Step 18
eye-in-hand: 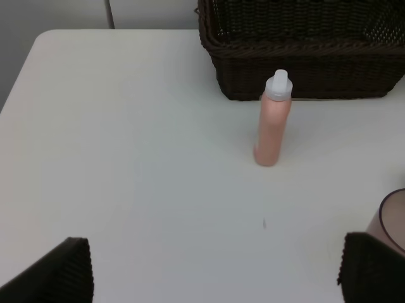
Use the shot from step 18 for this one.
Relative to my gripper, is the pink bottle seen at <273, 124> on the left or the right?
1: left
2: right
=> 2
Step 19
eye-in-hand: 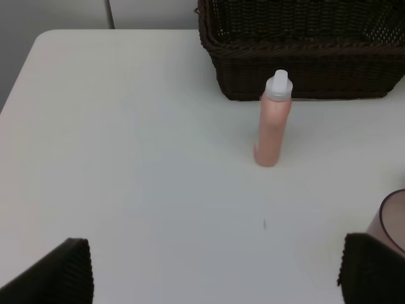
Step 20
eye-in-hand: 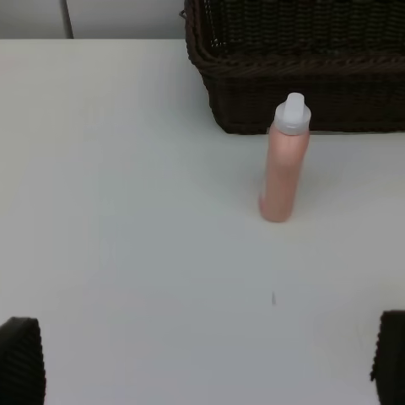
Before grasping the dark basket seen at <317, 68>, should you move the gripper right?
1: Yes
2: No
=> 1
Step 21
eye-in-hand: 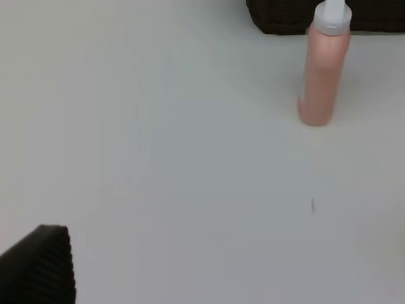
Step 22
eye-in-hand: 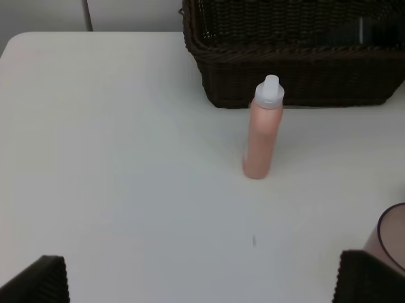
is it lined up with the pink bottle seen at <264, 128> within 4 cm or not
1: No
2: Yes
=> 1
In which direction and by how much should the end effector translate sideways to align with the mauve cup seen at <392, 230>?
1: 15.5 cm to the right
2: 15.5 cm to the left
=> 1
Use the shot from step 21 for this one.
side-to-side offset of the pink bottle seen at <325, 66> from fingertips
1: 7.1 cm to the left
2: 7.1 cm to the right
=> 2
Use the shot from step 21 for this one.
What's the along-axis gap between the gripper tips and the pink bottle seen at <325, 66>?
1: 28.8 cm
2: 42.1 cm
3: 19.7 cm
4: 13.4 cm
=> 1
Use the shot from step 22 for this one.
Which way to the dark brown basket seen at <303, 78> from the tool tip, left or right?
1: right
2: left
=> 1
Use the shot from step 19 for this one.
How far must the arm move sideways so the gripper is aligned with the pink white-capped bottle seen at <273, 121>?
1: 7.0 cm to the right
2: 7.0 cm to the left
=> 1
